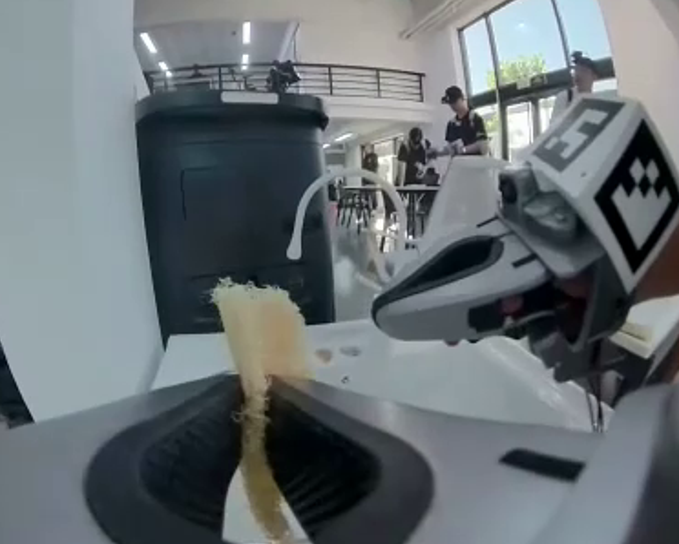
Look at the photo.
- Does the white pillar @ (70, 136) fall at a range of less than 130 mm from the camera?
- no
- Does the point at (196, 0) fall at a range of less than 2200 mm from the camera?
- no
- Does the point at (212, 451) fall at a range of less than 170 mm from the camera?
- yes
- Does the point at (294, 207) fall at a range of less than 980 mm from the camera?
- yes
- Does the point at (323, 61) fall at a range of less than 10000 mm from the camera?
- yes
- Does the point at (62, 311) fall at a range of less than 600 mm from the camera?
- yes
